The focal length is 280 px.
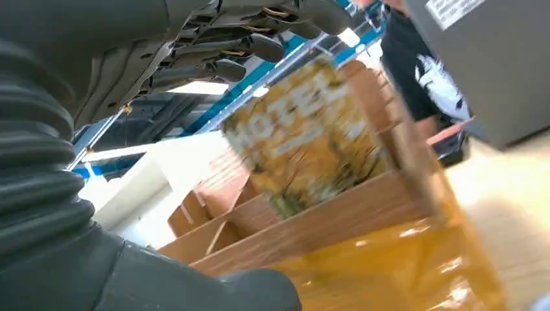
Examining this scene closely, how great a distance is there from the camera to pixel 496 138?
0.280 metres

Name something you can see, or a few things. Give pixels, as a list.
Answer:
- yellow card (305, 135)

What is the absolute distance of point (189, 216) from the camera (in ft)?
0.975

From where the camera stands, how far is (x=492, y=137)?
28.0 cm
